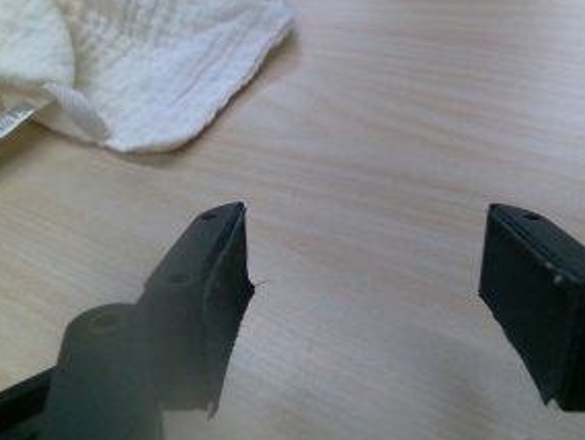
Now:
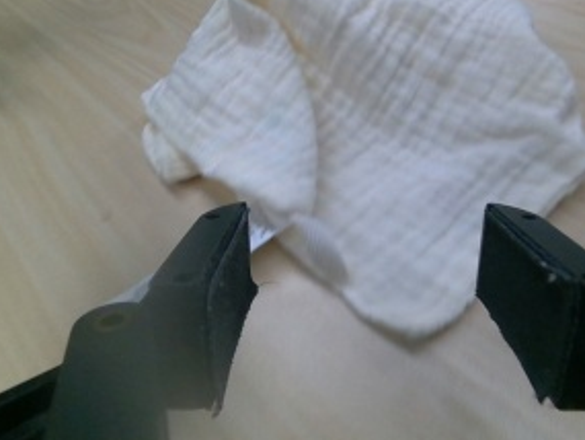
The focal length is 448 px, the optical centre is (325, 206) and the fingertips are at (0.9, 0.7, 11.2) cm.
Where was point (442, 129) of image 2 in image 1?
[183, 25]
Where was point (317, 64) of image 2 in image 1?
out of view
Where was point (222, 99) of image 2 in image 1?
out of view
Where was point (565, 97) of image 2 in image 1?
out of view
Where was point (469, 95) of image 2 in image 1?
out of view
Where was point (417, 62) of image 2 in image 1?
out of view
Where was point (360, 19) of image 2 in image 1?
out of view
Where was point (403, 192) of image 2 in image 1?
[155, 72]
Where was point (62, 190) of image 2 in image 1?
out of view
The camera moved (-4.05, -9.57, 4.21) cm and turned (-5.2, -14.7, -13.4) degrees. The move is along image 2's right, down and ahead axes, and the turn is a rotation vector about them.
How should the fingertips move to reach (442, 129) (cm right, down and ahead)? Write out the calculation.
In image 1: (183, 25)
Lens distortion: small
Without the rotation = (183, 25) rotated by (5.2, 14.7, 13.4) degrees = (348, -32)
Shift in y = -32 - 129 = -161 px
Pixels from centre = -32 - 206 = -238 px
Depth = (focal length · move down - pixels from centre · move ahead) / shift = (448 · (-9.57) - (-238) · 4.21) / (-161) = (-4287.36 - (-1001.98)) / (-161) = -3285.38 / (-161) = 20.4 cm
Right of the camera = (x - centre x) · depth / focal length = (442 - 325) · 20.4 / 448 = 5.3 cm
Down from the camera = (y - centre y) · depth / focal length = (129 - 206) · 20.4 / 448 = -3.5 cm
Offset = (right, down, depth) - fingertips = (5.3, -3.5, 20.4) - (0.9, 0.7, 11.2) = (4.4, -4.2, 9.2) cm
Would the fingertips close on that exact spot? no
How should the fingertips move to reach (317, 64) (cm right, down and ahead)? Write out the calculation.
In image 1: out of view, so can't triangulate
Depth by eye ≈ 21.0 cm
Right of the camera = (x - centre x) · depth / focal length = (317 - 325) · 21.0 / 448 = -0.4 cm
Down from the camera = (y - centre y) · depth / focal length = (64 - 206) · 21.0 / 448 = -6.7 cm
Offset = (right, down, depth) - fingertips = (-0.4, -6.7, 21.0) - (0.9, 0.7, 11.2) = (-1.3, -7.4, 9.8) cm
Would the fingertips close on that exact spot? no
